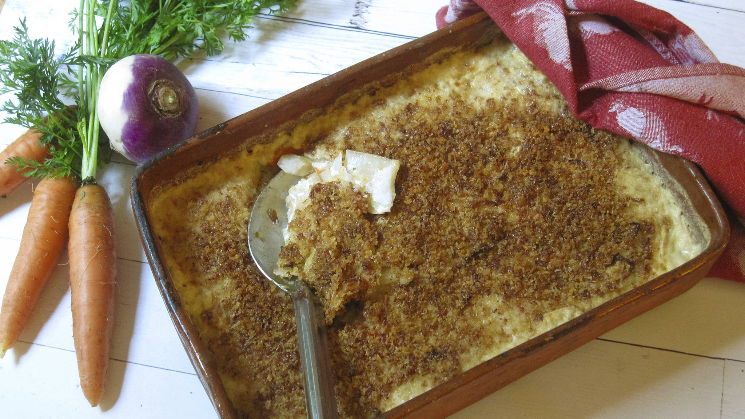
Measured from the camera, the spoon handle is 32.8 cm away.
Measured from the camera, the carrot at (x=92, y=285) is 39.2 cm away.
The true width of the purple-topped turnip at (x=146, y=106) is 6.5 cm.
